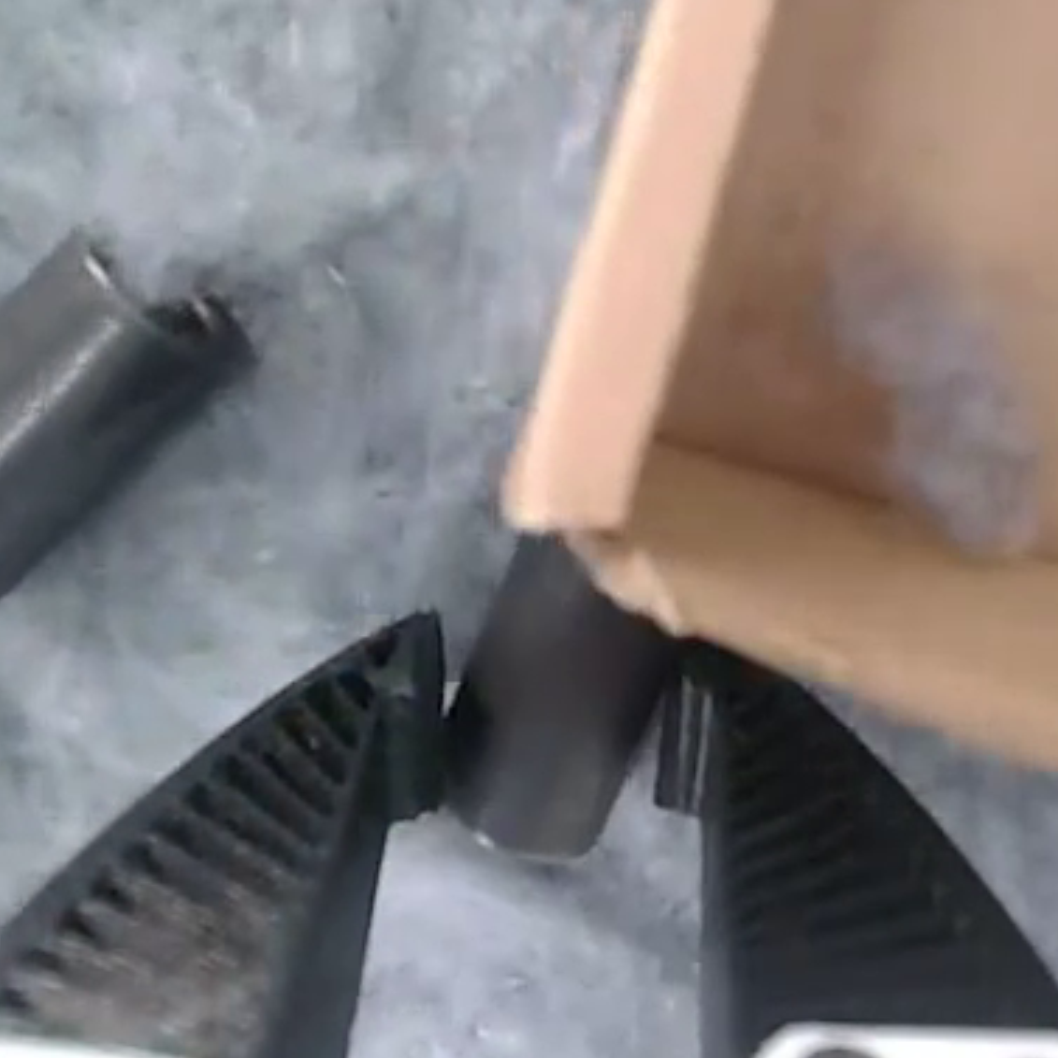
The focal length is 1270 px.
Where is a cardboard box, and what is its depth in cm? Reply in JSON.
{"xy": [649, 290], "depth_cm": 7.3}
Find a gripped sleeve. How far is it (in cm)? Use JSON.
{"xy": [554, 739], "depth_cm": 12.0}
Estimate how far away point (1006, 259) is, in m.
0.13
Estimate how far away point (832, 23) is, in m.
0.12
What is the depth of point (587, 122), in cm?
12.7
